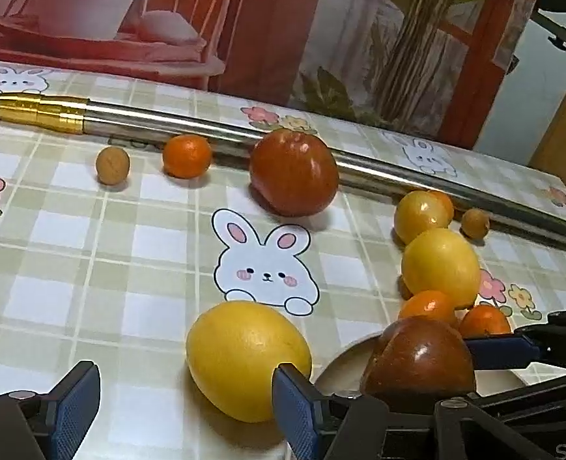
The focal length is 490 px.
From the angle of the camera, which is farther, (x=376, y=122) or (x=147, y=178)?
(x=376, y=122)

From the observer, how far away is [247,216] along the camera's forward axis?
1.158ft

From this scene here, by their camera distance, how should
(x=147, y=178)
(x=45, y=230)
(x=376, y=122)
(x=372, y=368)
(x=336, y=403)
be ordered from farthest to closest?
(x=376, y=122) > (x=147, y=178) > (x=45, y=230) > (x=372, y=368) > (x=336, y=403)

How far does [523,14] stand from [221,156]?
0.653 m

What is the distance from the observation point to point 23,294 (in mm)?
235

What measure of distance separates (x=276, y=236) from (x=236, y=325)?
14.1cm

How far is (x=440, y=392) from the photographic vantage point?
20.0 cm

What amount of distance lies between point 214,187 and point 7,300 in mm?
182

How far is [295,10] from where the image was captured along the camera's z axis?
652 mm

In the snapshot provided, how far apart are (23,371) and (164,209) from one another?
0.157m

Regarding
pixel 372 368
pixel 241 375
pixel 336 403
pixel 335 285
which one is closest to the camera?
pixel 336 403

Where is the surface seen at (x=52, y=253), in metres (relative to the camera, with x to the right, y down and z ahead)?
(-0.136, 0.013, 0.265)

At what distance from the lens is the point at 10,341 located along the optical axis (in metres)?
0.211

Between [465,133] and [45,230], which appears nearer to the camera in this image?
[45,230]

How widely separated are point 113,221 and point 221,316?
0.130 metres

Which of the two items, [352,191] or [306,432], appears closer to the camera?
[306,432]

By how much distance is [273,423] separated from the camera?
228 mm

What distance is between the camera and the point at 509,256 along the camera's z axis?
1.433ft

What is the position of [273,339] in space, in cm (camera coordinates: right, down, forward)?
(-0.3, 4.8, 21.1)

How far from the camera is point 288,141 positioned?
34.8 cm

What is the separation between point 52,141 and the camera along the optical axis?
1.148 ft

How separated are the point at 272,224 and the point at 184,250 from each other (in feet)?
0.251

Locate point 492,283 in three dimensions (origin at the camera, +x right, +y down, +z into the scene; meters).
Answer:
(0.183, 0.043, 0.393)
